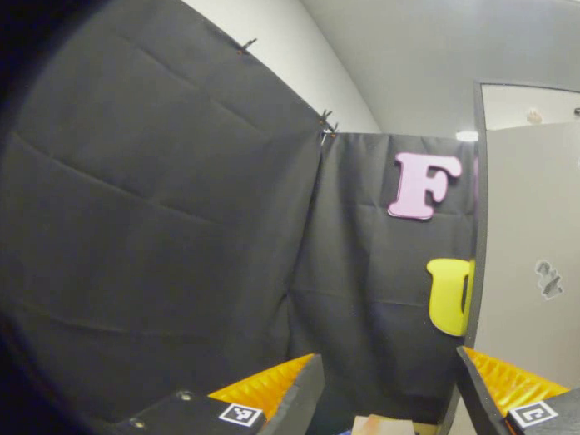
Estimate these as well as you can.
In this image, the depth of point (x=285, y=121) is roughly 111.1 centimeters.
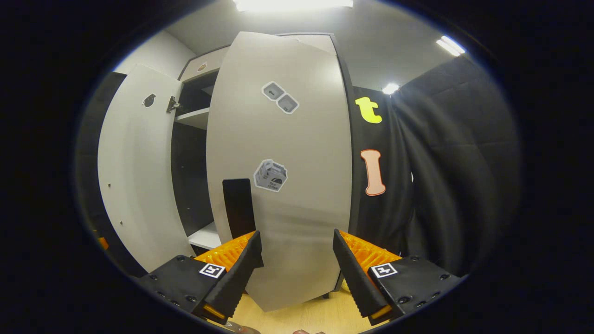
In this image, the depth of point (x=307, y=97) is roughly 25.6 centimeters.
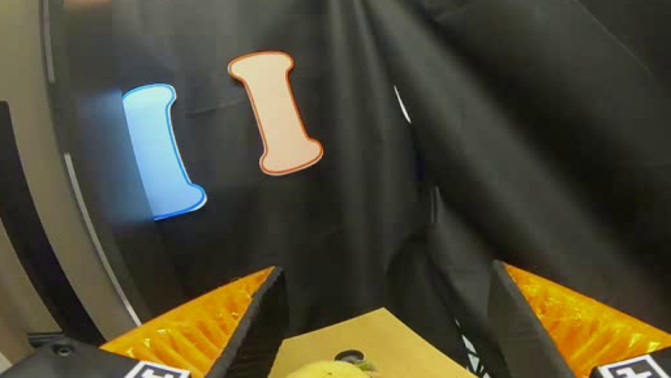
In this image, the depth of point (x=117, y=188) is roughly 42.6 centimeters.
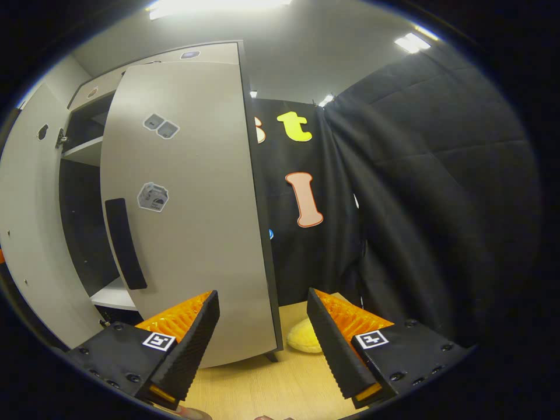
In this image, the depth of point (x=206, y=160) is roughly 26.3 centimeters.
